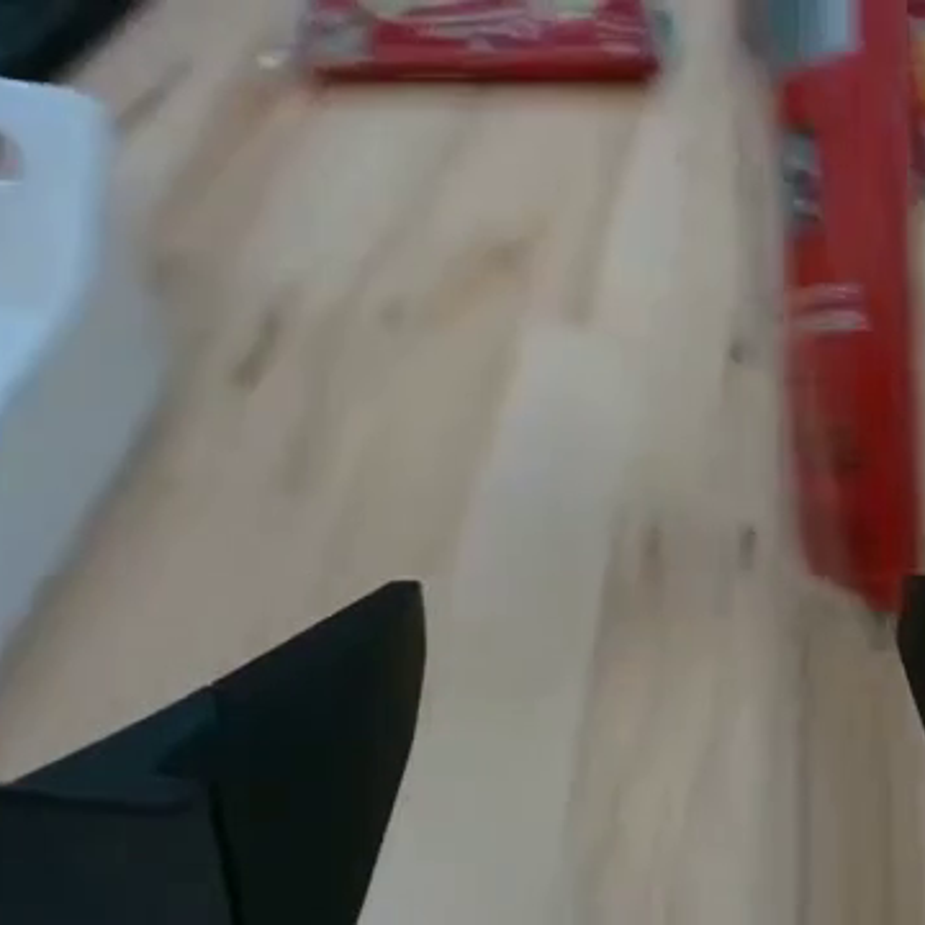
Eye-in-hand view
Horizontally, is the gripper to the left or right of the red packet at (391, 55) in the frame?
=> right
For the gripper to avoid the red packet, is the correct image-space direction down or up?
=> down
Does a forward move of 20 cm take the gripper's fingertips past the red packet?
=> no
